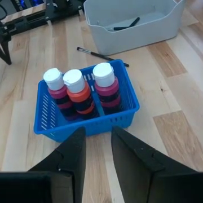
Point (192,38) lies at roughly 0.402 meters from the camera.
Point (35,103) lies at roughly 0.372 meters from the camera.
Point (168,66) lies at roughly 0.363 meters from the camera.
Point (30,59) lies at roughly 0.481 meters from the camera.
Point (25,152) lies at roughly 0.303 meters from the camera.
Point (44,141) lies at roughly 0.311 meters from the camera.
